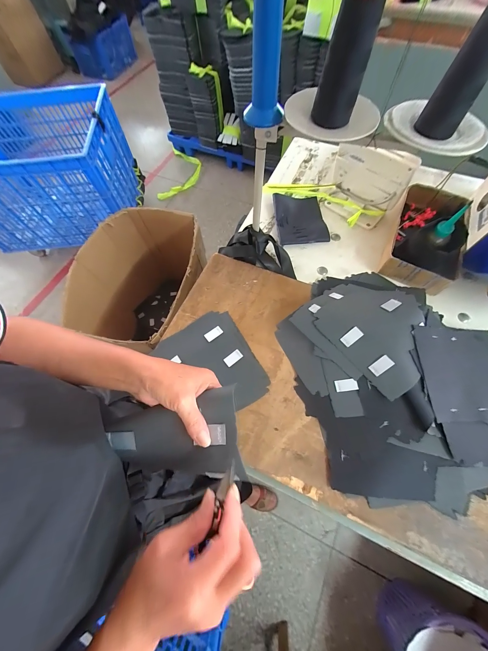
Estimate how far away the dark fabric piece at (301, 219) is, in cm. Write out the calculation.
Edge pixels: (276, 225), (326, 225)
Real size ~ 13.3 cm
Size in pixels = 326 - 276 = 50 px
Focal length ~ 230 px
Distance = focal length * real size / size in pixels = 230 * 13.3 / 50 = 61.2 cm
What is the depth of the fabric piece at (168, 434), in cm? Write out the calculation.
Edge pixels: (106, 433), (236, 433)
Real size ~ 14.9 cm
Size in pixels = 236 - 106 = 130 px
Distance = focal length * real size / size in pixels = 230 * 14.9 / 130 = 26.4 cm
